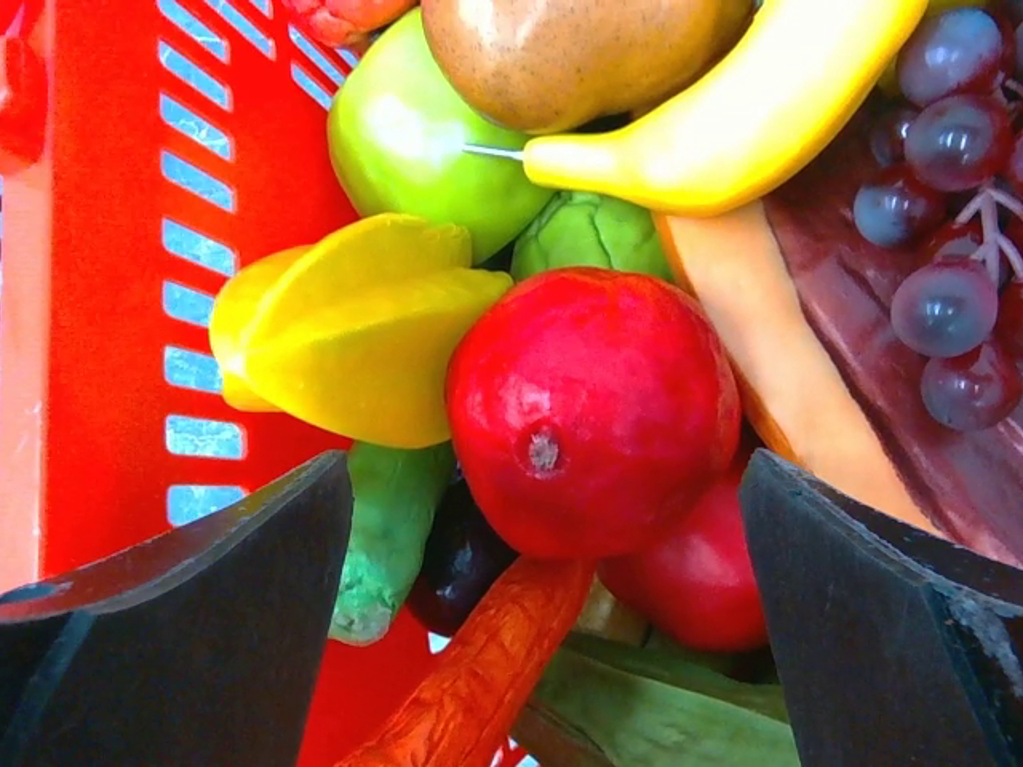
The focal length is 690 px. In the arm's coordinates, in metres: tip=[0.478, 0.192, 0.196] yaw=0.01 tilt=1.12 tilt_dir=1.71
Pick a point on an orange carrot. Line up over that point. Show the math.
Orange carrot: at (445, 731)
Going straight down, the gripper lands at: (545, 463)
Gap right in the image: about -0.026 m
Gap up in the image: about -0.058 m
Image right, in the arm's axes = (cos(yaw), sin(yaw)) = (cos(0.01), sin(0.01)) = (1.000, 0.010)
Image up, in the arm's axes = (-sin(yaw), cos(yaw)) = (-0.010, 1.000)
Move = gap right * image right + gap up * image up = -0.026 * (1.000, 0.010) + (-0.058) * (-0.010, 1.000) = (-0.025, -0.058) m
New position = tip + move = (0.478, 0.192) + (-0.025, -0.058) = (0.453, 0.134) m
Distance to move = sqrt((-0.025)^2 + (-0.058)^2) = 0.063 m
Already lined up (within 0.02 m)? 0.063 >= 0.02, so no
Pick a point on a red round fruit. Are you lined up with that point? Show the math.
Red round fruit: at (592, 379)
Going straight down, the gripper lands at: (545, 463)
Gap right in the image: about 0.011 m
Gap up in the image: about 0.017 m
Image right, in the arm's axes = (cos(yaw), sin(yaw)) = (cos(0.01), sin(0.01)) = (1.000, 0.010)
Image up, in the arm's axes = (-sin(yaw), cos(yaw)) = (-0.010, 1.000)
Move = gap right * image right + gap up * image up = 0.011 * (1.000, 0.010) + 0.017 * (-0.010, 1.000) = (0.011, 0.017) m
New position = tip + move = (0.478, 0.192) + (0.011, 0.017) = (0.489, 0.209) m
Distance to move = sqrt(0.011^2 + 0.017^2) = 0.02025 m
Lined up (within 0.02 m)? 0.02025 >= 0.02, so no
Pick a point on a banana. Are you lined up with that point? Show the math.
Banana: at (723, 143)
Going straight down, the gripper lands at: (545, 463)
Gap right in the image: about 0.041 m
Gap up in the image: about 0.075 m
Image right, in the arm's axes = (cos(yaw), sin(yaw)) = (cos(0.01), sin(0.01)) = (1.000, 0.010)
Image up, in the arm's axes = (-sin(yaw), cos(yaw)) = (-0.010, 1.000)
Move = gap right * image right + gap up * image up = 0.041 * (1.000, 0.010) + 0.075 * (-0.010, 1.000) = (0.040, 0.075) m
New position = tip + move = (0.478, 0.192) + (0.040, 0.075) = (0.518, 0.267) m
Distance to move = sqrt(0.040^2 + 0.075^2) = 0.085 m
Lined up (within 0.02 m)? 0.085 >= 0.02, so no
